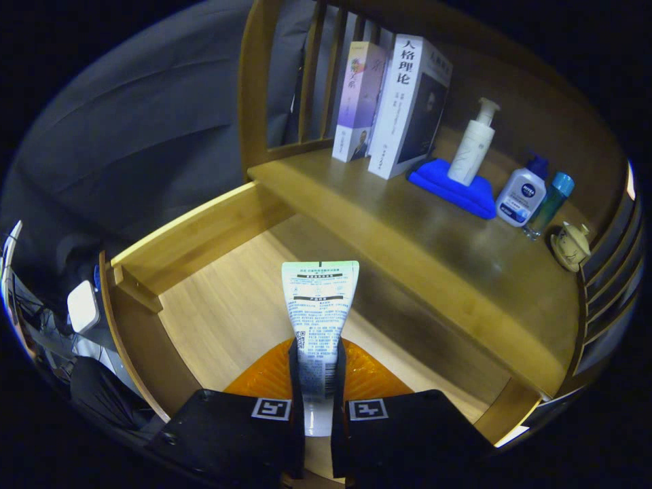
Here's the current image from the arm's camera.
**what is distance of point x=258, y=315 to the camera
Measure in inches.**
About 9.7 inches from the camera.

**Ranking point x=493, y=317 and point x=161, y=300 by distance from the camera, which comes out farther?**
The more distant is point x=161, y=300.

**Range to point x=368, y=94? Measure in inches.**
Depth: 9.0 inches.

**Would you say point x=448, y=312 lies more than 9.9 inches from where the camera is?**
No.

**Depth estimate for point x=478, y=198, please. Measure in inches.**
Somewhere near 9.8 inches.

